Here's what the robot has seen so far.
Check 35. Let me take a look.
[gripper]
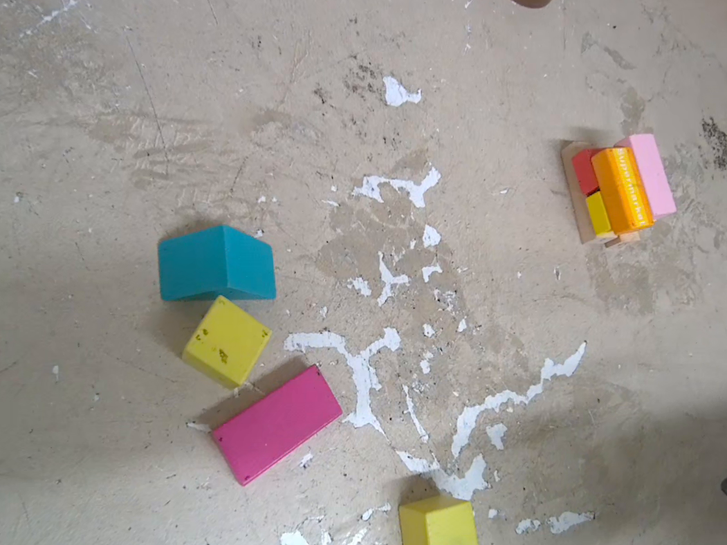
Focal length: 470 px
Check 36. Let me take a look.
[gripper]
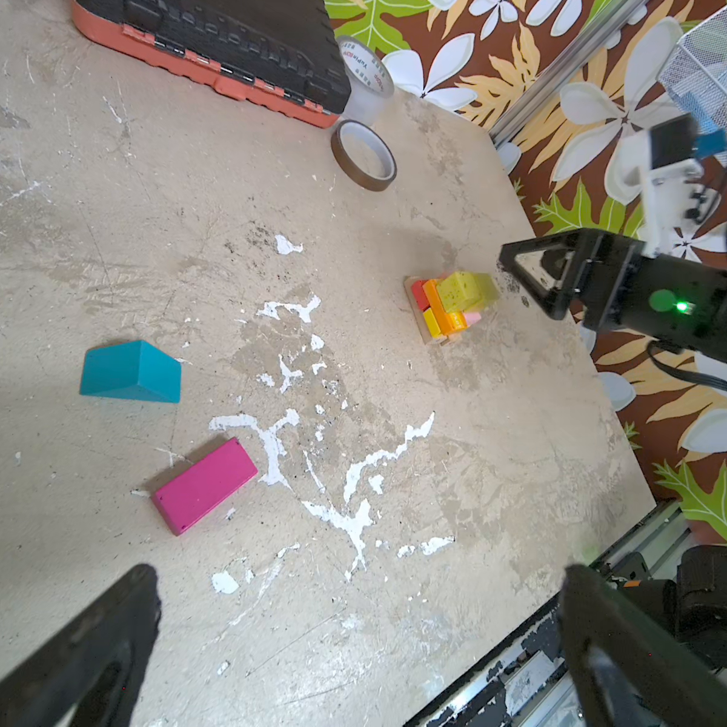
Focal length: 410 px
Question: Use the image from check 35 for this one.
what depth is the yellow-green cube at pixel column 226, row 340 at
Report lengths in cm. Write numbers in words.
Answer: Twenty-one centimetres

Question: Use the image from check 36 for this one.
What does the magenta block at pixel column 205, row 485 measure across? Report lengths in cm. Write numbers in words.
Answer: Three centimetres

